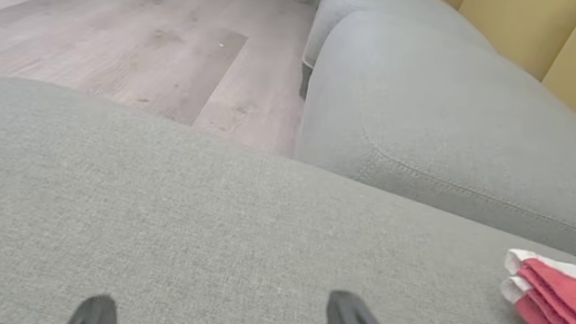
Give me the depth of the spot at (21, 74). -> Roughly 53.4 in from the viewpoint.
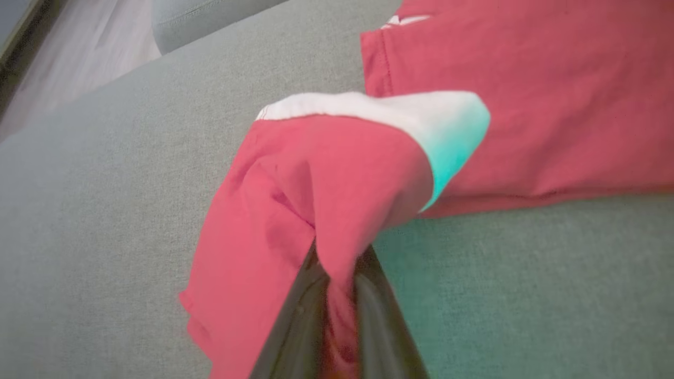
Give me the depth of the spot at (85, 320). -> Roughly 8.5 in from the viewpoint.
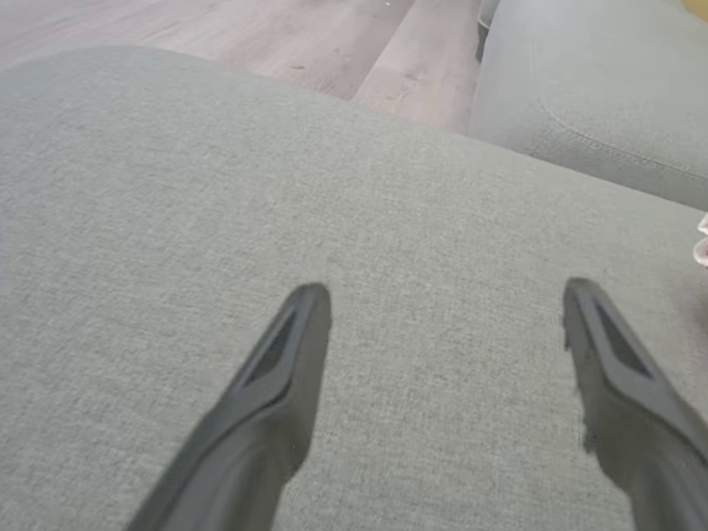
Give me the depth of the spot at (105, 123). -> Roughly 14.1 in from the viewpoint.
